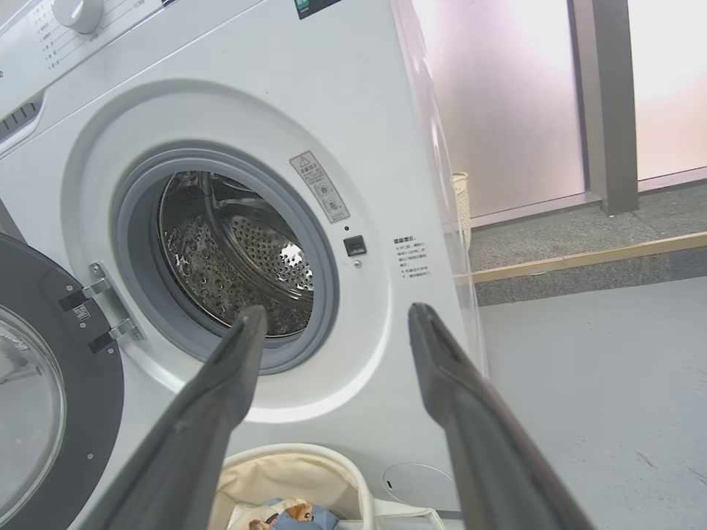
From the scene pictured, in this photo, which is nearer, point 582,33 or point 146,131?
point 146,131

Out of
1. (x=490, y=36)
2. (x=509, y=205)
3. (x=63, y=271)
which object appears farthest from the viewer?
(x=509, y=205)

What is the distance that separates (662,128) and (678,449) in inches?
37.76

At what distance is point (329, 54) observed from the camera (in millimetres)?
322

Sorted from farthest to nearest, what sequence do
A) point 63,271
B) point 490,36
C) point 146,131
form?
point 490,36 > point 63,271 > point 146,131

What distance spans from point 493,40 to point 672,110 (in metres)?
0.567

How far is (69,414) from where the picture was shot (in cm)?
46.5

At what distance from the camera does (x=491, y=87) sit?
1.178 m

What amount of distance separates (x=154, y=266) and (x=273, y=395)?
27.5 centimetres

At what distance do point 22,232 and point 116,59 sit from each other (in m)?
0.328

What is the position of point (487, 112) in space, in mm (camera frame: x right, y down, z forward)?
(441, -505, 1211)

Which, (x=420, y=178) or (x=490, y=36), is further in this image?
(x=490, y=36)

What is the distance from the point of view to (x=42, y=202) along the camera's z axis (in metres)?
0.475

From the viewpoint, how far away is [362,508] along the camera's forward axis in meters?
0.413

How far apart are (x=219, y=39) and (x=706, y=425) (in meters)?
0.906

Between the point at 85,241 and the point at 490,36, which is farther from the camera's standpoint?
the point at 490,36

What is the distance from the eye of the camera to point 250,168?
0.400m

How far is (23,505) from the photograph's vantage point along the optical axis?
39.5 centimetres

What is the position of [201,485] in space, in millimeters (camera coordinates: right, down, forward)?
(-28, 40, 63)

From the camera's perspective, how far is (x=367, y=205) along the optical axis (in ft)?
1.227

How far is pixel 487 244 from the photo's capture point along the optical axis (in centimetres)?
119.5

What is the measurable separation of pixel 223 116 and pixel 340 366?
34.8cm

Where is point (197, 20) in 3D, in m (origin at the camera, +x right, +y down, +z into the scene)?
(-0.147, -0.231, 0.328)
